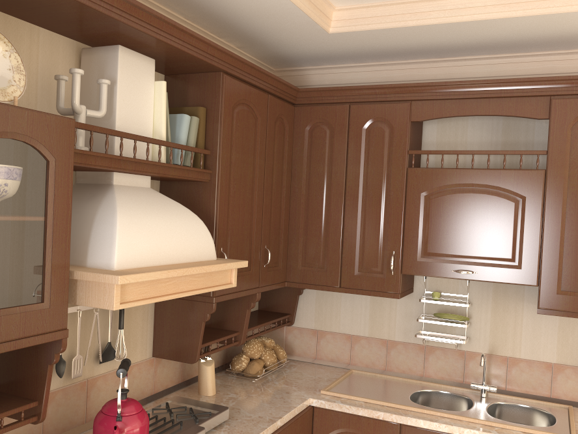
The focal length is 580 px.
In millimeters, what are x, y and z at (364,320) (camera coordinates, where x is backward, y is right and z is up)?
(-3153, 412, -565)

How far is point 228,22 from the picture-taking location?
256 centimetres

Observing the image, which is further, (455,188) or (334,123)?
(334,123)

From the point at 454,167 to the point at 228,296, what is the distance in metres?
1.35

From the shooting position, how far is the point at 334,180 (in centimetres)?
291

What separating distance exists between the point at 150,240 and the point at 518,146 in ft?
6.20

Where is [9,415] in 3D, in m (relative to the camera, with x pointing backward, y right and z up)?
(-1.58, -0.77, -0.55)

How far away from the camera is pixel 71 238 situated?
181 cm

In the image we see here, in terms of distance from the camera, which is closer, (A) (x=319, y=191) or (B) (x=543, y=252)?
(B) (x=543, y=252)

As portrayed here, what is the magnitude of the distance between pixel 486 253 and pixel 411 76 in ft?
3.39

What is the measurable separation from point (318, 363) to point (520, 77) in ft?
6.00

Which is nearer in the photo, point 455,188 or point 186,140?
point 186,140

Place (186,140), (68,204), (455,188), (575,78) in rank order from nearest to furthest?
(68,204) → (186,140) → (575,78) → (455,188)

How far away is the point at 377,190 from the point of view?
282cm

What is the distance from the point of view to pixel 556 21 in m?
2.35

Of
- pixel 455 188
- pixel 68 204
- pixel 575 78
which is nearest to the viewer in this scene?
pixel 68 204

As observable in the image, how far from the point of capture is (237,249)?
2537 mm

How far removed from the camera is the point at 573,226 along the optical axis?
247 centimetres

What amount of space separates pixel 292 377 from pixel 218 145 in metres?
1.29

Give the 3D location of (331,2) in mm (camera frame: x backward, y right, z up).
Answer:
(-2543, 186, 934)

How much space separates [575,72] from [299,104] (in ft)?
4.34

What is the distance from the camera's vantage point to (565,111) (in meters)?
2.48

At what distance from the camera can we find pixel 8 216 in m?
1.46
